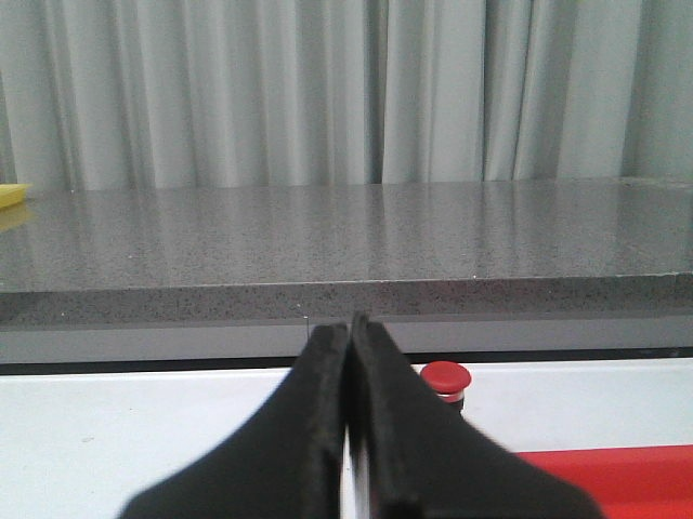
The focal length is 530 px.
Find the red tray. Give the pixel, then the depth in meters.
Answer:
(617, 476), 0.374 meters

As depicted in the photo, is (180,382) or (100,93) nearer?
(180,382)

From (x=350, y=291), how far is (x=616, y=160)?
0.72 m

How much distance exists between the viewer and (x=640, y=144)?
40.86 inches

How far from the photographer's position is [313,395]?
0.281 ft

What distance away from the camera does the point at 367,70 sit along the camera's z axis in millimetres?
1009

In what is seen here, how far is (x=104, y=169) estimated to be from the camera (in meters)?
1.09

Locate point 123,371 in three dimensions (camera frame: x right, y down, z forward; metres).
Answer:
(-0.251, 0.153, 0.601)

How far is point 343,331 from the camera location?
116mm

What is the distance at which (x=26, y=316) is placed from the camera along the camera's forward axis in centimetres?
56.7

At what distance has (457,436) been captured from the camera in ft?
0.23

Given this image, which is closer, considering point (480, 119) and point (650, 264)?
point (650, 264)

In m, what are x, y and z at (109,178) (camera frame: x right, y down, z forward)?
(-0.488, -0.116, 1.097)

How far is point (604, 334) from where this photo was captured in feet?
1.90

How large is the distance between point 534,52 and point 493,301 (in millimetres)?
621

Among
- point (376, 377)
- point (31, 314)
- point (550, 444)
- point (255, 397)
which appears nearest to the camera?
point (376, 377)

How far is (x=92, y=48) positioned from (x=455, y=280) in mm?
860

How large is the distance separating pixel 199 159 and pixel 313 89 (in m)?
0.28
